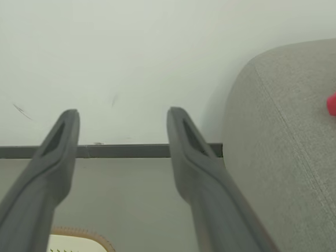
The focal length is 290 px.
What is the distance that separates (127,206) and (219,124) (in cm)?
28.1

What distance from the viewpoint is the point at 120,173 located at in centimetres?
73.9

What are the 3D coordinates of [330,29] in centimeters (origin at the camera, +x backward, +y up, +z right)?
(-55.3, 16.9, 27.8)

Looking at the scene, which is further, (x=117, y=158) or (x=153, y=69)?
(x=117, y=158)

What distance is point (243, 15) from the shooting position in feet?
1.762

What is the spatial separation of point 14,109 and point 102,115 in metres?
0.237

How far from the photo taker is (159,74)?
61.5 cm

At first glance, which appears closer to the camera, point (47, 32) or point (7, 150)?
point (47, 32)

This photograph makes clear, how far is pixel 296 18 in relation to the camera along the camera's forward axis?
54.1cm

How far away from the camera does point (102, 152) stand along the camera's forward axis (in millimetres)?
764

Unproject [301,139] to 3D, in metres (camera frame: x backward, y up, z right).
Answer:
(-0.341, -0.013, 0.138)

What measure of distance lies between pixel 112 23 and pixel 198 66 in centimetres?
19.4

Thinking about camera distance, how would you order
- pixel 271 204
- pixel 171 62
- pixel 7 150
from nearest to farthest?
pixel 271 204
pixel 171 62
pixel 7 150

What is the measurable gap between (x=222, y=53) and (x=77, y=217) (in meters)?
0.468

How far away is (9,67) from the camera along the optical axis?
0.605 m

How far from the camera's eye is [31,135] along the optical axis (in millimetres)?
738

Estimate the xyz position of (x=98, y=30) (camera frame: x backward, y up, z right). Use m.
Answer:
(-0.551, 0.192, -0.137)

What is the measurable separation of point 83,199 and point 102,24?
0.407 m

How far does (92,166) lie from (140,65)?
32.0 cm

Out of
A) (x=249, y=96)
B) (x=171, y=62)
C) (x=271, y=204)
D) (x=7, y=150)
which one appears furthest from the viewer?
(x=7, y=150)

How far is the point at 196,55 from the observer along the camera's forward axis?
58.8cm

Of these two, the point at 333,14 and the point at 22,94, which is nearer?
the point at 333,14

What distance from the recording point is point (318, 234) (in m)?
0.279
